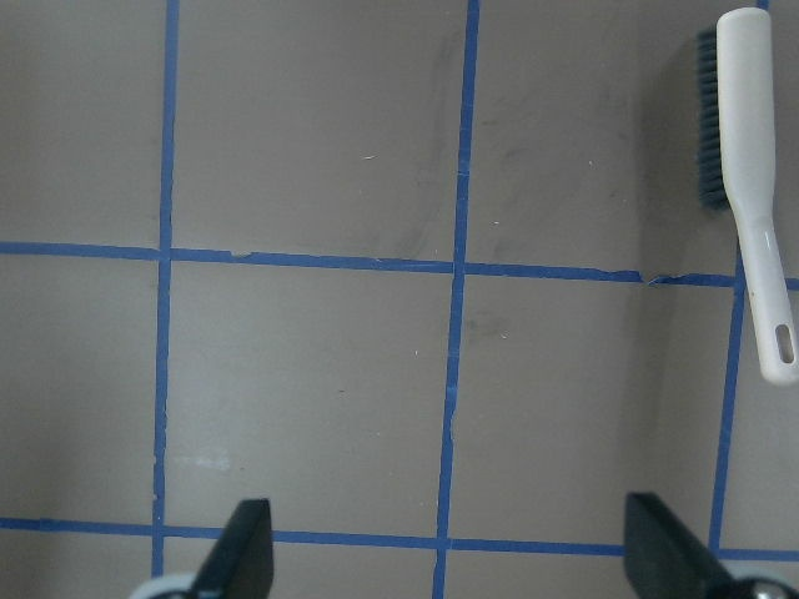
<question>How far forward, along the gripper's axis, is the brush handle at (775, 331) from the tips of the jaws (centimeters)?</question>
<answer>25.2</answer>
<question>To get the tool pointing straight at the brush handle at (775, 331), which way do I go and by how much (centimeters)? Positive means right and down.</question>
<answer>+24.9, -1.1</answer>
